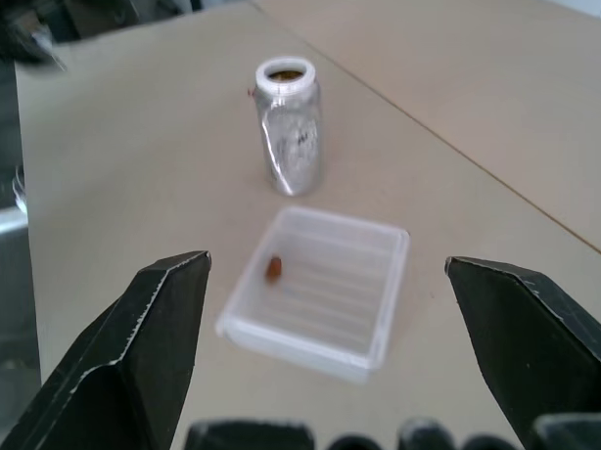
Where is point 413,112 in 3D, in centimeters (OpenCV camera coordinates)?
(12.9, -13.0, 44.3)

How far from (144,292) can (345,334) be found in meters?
0.208

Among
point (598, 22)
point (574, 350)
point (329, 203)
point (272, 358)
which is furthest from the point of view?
point (598, 22)

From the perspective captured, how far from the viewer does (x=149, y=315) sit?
65 mm

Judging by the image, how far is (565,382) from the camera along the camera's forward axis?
0.063 meters

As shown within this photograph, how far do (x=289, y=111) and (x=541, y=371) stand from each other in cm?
26.5

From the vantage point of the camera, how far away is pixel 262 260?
0.307 m

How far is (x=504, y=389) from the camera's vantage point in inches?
3.05

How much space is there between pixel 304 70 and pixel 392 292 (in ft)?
0.611

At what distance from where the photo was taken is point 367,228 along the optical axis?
0.324 m

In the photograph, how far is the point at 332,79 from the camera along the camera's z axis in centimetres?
50.2

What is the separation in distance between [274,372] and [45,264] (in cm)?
22.1

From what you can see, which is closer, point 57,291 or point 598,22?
point 57,291

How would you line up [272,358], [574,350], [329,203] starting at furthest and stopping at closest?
1. [329,203]
2. [272,358]
3. [574,350]

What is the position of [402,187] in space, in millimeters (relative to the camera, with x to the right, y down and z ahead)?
(95, -35, 359)

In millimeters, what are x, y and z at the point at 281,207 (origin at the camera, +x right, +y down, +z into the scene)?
(-18, -15, 350)

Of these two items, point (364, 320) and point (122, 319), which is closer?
point (122, 319)

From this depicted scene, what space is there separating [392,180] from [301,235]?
0.356ft

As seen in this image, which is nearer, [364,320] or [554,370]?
[554,370]

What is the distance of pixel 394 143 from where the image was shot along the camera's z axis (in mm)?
407

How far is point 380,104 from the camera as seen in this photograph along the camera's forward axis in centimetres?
45.7

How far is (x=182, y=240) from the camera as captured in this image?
0.328 metres
